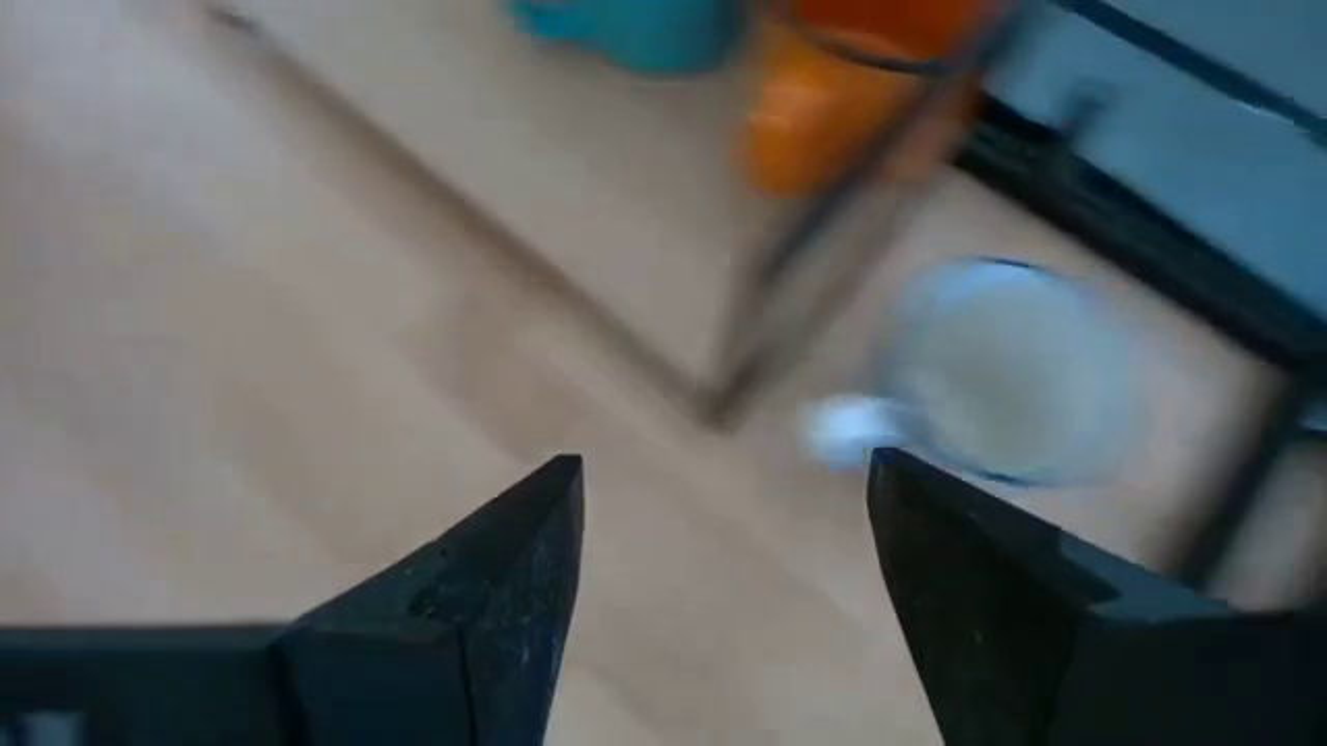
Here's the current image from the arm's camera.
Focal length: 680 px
### teleop here, will the handle at pixel (855, 423) fit between the pads at 8cm open? Yes or no?
Yes.

### I want the one farther from the camera, the orange mug or the handle at pixel (855, 423).
handle

### Based on this photo, what's the distance between the orange mug at pixel (826, 100) and the handle at pixel (855, 423), in centimeters? Round it.
16

